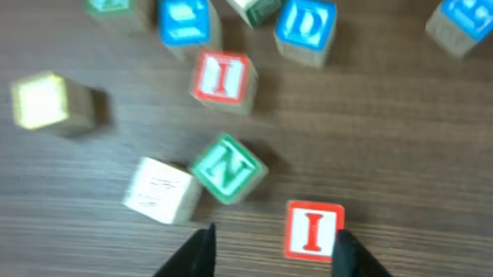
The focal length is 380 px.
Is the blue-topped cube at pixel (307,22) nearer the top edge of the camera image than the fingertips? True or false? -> True.
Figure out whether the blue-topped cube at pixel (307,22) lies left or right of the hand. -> right
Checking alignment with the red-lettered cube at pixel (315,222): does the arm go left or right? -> right
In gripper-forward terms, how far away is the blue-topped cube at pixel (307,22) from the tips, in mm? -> 153
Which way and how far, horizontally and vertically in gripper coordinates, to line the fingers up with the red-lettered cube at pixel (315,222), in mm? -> 21 right and 65 down
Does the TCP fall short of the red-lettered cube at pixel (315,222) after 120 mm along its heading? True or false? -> False.
